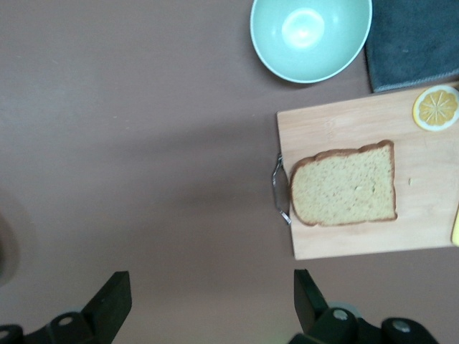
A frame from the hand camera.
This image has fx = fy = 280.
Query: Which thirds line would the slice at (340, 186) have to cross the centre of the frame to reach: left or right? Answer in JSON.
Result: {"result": "left"}
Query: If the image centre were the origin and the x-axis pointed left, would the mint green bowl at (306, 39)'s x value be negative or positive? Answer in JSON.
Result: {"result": "negative"}
